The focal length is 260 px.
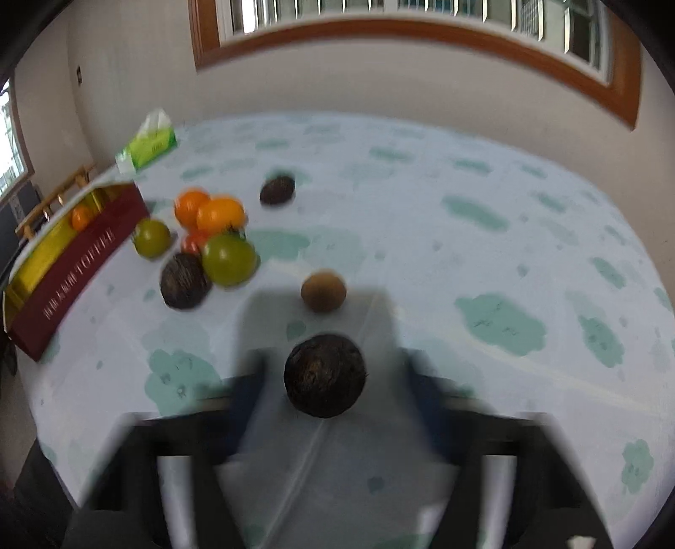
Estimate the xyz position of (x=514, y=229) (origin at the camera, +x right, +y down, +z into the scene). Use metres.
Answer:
(0.165, -0.053, 0.195)

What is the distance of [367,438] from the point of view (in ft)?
0.350

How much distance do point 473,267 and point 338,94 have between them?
73.1cm

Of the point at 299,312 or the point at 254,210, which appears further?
the point at 254,210

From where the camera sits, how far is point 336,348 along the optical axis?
109 mm

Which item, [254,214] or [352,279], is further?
[254,214]

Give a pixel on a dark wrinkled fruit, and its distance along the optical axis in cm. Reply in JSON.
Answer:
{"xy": [324, 374], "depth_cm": 10.1}

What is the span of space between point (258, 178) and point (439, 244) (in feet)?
0.712

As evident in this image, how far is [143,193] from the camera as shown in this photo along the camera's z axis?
316 mm

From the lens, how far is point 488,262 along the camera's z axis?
0.171 m

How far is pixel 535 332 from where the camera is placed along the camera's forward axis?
0.131m

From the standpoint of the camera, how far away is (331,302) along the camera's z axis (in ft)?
0.461

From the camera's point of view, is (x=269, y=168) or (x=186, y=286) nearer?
(x=186, y=286)

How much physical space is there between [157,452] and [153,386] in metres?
0.100

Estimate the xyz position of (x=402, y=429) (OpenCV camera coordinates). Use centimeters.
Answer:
(3.2, 6.8, 10.8)

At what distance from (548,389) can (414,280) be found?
11.5cm

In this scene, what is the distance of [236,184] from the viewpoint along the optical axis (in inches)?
10.90

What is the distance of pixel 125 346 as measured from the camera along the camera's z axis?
5.64 inches
